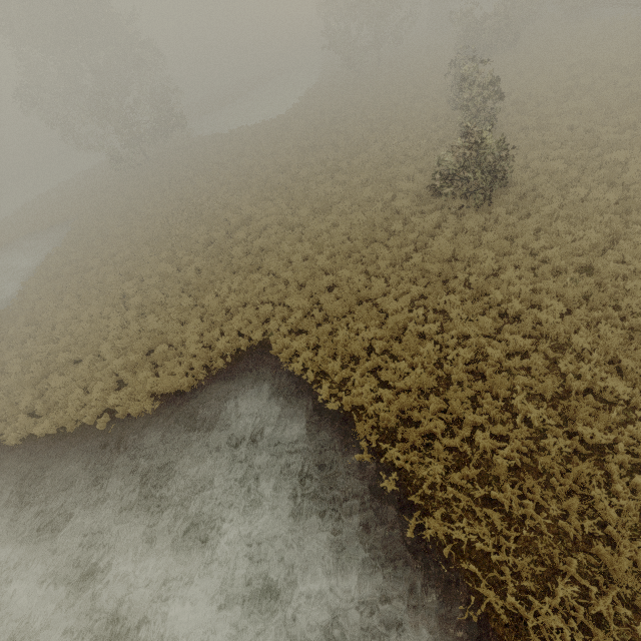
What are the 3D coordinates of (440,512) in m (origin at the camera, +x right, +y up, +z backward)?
(2.48, -3.98, -6.64)

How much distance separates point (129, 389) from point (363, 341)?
8763 mm

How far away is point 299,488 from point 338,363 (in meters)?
3.57

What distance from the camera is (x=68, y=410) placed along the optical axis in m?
11.7

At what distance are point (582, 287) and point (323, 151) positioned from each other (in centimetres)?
2048

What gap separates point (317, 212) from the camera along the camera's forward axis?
58.7 feet

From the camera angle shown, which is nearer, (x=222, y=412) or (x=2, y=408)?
(x=222, y=412)

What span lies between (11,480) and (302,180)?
20.0 meters

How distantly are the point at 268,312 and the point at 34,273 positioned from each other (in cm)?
2231

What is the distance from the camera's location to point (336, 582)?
264 inches

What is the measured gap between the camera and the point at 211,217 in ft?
68.1

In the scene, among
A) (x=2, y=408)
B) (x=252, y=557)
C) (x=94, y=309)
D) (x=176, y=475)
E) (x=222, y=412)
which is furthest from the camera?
(x=94, y=309)

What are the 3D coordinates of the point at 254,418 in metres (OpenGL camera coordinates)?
(-2.05, -3.05, -10.01)

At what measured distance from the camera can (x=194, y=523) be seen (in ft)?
27.5

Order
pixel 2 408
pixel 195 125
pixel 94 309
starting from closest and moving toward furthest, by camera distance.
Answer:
pixel 2 408
pixel 94 309
pixel 195 125

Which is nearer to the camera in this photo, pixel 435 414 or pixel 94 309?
pixel 435 414

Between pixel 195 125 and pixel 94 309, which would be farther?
pixel 195 125

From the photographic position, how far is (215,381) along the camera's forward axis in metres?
11.5

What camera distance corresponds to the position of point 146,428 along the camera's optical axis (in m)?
10.9

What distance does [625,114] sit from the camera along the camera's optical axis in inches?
606

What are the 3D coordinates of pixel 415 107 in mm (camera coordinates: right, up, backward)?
(7466, 16788, -25281)

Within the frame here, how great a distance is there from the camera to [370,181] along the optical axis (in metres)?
18.5
